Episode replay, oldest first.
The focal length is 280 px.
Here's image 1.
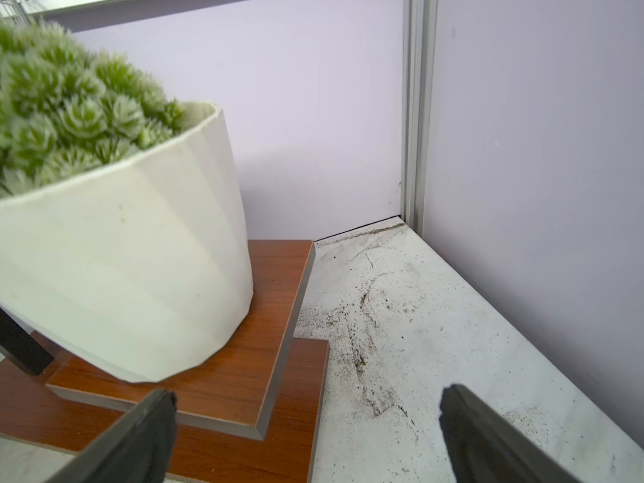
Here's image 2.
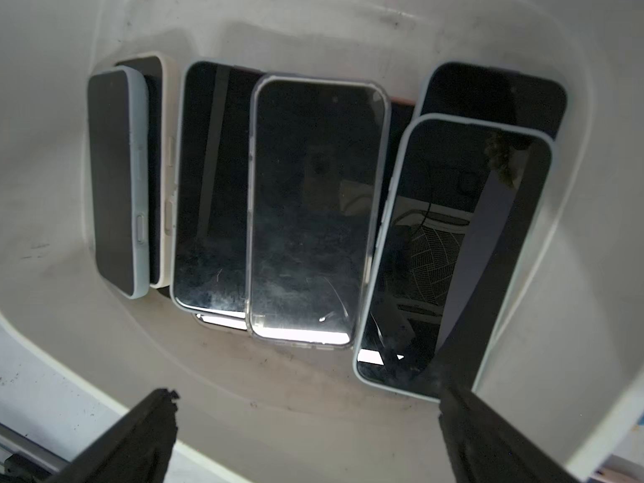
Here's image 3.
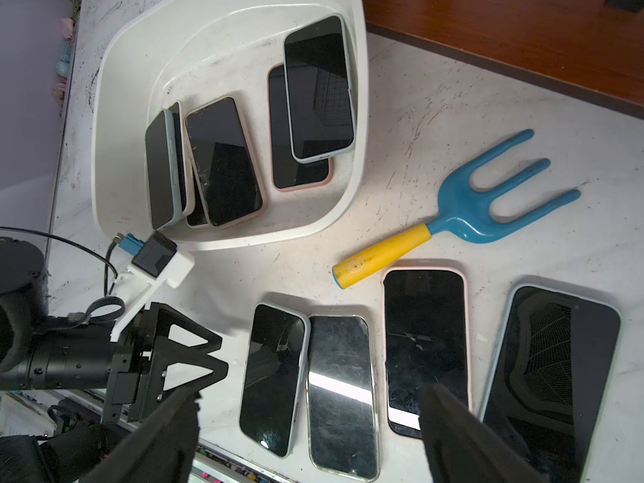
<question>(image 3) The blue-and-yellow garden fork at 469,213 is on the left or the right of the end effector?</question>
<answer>right</answer>
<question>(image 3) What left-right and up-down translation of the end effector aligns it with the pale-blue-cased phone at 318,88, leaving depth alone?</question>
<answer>10 millimeters to the right, then 92 millimeters up</answer>
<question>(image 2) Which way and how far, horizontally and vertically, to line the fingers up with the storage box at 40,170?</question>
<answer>199 millimeters to the left, then 40 millimeters up</answer>
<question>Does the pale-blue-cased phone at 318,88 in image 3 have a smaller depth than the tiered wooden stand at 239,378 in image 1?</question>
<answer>nope</answer>
